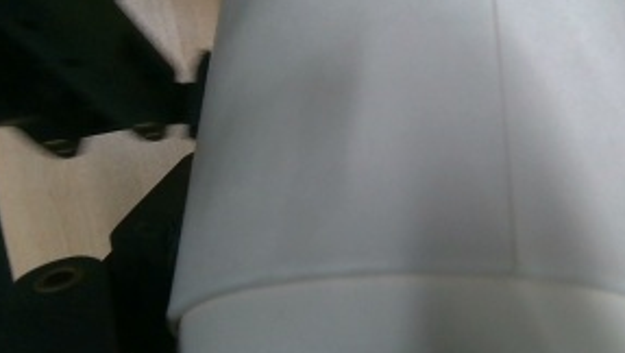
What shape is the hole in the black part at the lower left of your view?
The hole is round, and looks oval from this angle.
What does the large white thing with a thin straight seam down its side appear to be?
It appears to be a paper cup.
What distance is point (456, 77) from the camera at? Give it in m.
0.060 m
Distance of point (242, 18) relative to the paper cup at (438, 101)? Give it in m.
0.036 m
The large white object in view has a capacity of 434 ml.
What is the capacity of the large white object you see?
Its capacity is 434 ml.
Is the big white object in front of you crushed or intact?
It looks intact in the part that can be seen.
